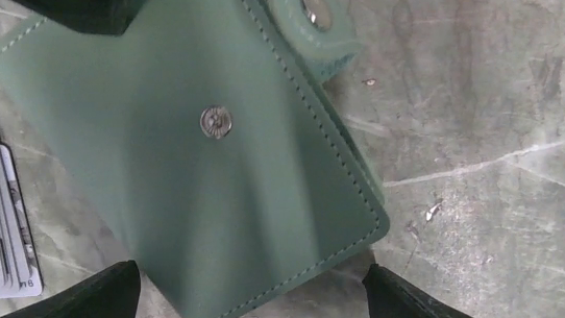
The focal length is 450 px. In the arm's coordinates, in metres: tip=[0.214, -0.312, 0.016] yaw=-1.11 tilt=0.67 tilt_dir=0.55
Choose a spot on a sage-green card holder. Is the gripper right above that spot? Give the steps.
Sage-green card holder: at (183, 117)
Where the gripper would land: (251, 274)
Offset right in the image: about -0.018 m
Offset up in the image: about 0.050 m
Image right, in the arm's axes = (cos(yaw), sin(yaw)) = (cos(-1.11), sin(-1.11)) = (0.445, -0.896)
Image up, in the arm's axes = (-sin(yaw), cos(yaw)) = (0.896, 0.445)
Move = offset right * image right + offset up * image up = -0.018 * (0.445, -0.896) + 0.050 * (0.896, 0.445) = (0.037, 0.038) m
New position = tip + move = (0.214, -0.312) + (0.037, 0.038) = (0.251, -0.274) m
Distance to move = sqrt(0.037^2 + 0.038^2) = 0.053 m
Lined up (within 0.02 m)? 0.053 >= 0.02, so no
